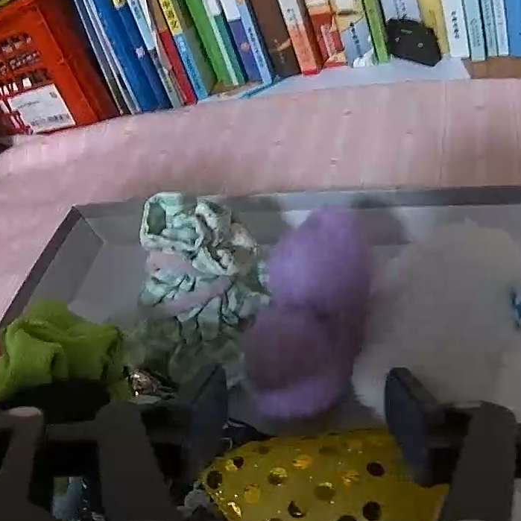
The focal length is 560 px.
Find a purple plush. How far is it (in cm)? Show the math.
Pixel: (302, 344)
Edge pixels: (280, 416), (343, 208)
Size in pixels = sqrt((343 - 280)**2 + (416 - 208)**2) = 217 px
Physical size ~ 7.6 cm
Distance from the camera = focal length * physical size / size in pixels = 560 * 7.6 / 217 = 19.6 cm
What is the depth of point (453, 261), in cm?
18.1
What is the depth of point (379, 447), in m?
0.16
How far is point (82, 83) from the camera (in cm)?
41.7
